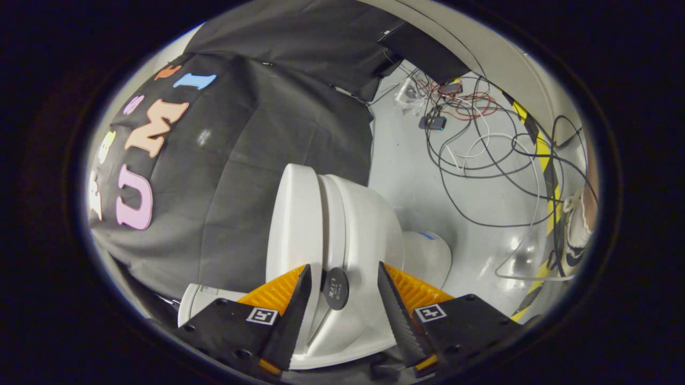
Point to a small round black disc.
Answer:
(335, 289)

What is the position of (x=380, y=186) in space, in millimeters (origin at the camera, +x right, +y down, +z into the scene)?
(138, -62, 707)

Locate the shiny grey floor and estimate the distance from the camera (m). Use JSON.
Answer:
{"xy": [406, 177], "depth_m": 0.581}

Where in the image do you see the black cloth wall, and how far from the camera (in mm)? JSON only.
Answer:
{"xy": [241, 160], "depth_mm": 581}

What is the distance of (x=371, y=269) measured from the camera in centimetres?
14.9

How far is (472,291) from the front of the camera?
0.272 meters

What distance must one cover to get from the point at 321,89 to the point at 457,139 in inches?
30.43

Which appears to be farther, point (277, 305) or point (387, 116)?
point (387, 116)

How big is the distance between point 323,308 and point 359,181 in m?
0.727

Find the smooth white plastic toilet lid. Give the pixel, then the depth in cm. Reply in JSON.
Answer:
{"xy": [292, 214], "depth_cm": 15.0}

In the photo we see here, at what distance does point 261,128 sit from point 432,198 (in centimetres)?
72.2

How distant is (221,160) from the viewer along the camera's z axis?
1.759 ft

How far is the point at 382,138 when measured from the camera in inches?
30.37

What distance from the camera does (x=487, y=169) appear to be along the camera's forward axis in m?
0.322

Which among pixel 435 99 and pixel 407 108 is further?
pixel 407 108

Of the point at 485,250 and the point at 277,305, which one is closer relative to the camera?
the point at 277,305

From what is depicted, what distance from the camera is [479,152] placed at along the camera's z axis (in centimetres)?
34.2

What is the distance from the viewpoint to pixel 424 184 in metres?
0.508

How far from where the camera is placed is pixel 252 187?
0.600 metres

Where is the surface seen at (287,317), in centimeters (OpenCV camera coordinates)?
(-3.1, 6.9, 6.5)

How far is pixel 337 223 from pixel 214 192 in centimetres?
60.2

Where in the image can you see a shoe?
(575, 236)
